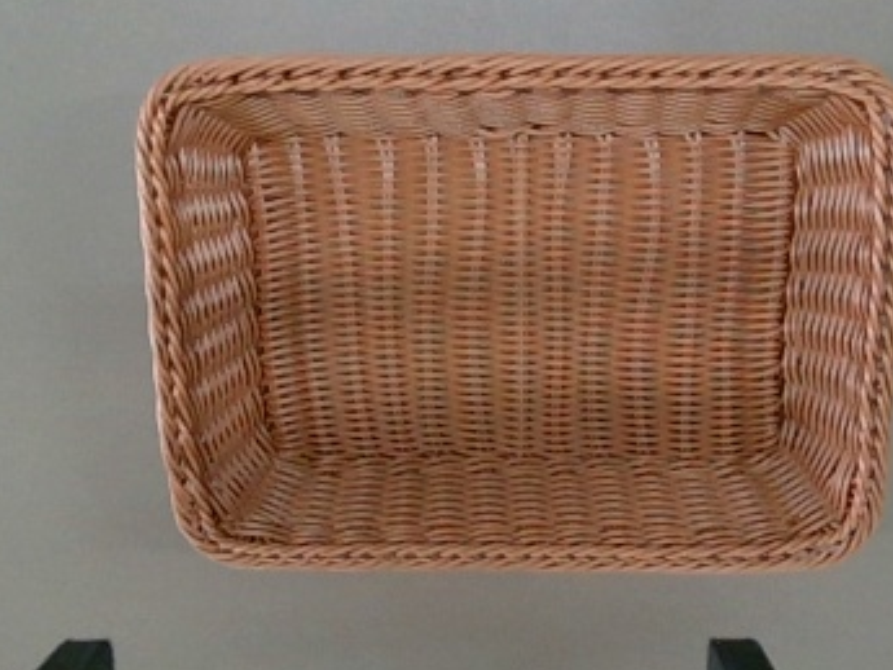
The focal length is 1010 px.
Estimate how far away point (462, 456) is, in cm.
53.4
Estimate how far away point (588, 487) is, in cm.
51.6
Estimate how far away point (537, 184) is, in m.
0.502
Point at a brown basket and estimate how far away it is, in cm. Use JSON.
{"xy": [500, 311], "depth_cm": 51.6}
